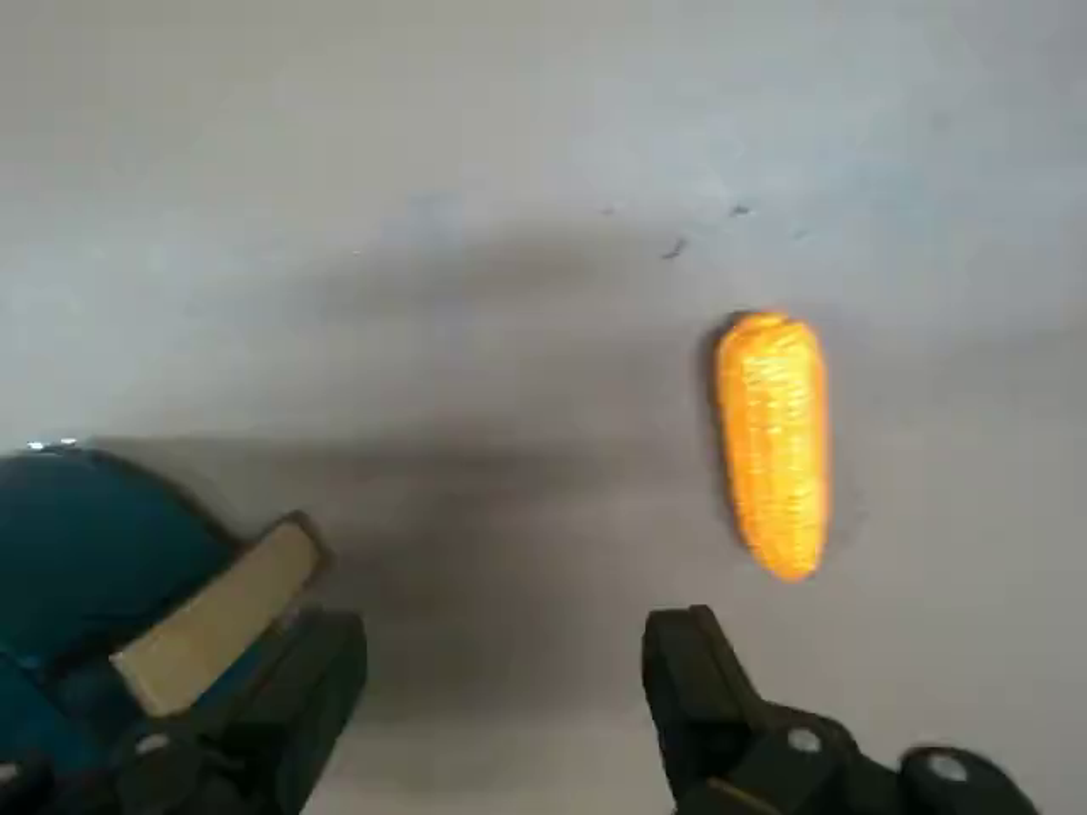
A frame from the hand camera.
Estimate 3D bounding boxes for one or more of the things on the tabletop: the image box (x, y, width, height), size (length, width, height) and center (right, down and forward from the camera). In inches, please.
1. yellow corn cob: [715, 312, 114, 269], [5.1, 1.8, 1.7], [4.3, 0.7, 12.3] in

